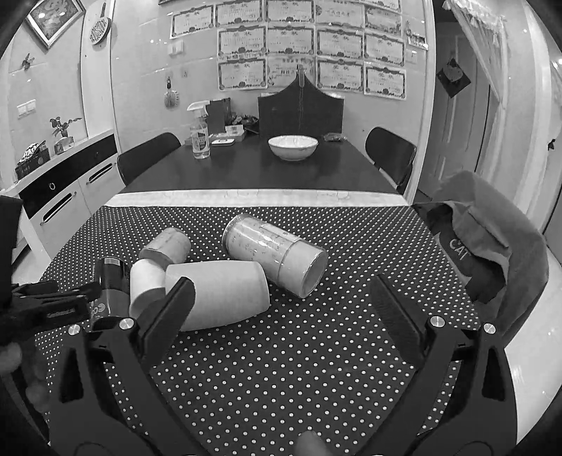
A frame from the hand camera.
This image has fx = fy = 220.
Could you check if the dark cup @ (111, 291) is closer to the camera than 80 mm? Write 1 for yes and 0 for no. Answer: 0
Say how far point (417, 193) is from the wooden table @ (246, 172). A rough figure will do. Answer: approximately 2220 mm
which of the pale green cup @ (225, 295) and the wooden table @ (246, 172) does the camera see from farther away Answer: the wooden table
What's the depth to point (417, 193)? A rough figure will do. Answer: approximately 2122 mm
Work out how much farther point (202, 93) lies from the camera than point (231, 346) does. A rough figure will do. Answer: approximately 860 mm
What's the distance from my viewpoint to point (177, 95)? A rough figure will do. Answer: approximately 1069 mm
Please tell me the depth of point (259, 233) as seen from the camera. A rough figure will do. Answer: approximately 280 mm
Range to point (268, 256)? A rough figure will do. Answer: approximately 257 mm
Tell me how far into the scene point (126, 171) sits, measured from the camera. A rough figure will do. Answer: approximately 694 mm
